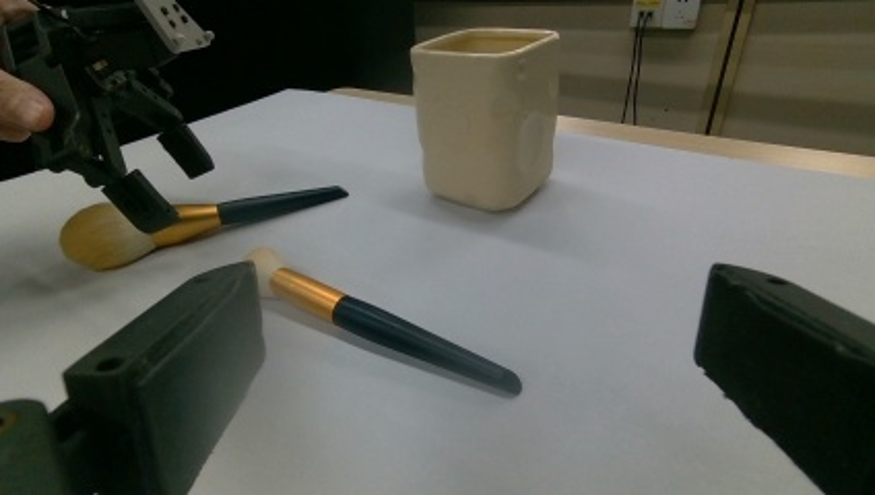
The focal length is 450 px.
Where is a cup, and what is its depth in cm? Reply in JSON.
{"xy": [483, 67], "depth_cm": 26.0}
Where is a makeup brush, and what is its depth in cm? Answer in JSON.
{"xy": [287, 283], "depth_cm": 24.4}
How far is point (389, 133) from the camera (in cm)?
48.2
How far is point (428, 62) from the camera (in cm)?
28.3
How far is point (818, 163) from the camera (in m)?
0.387
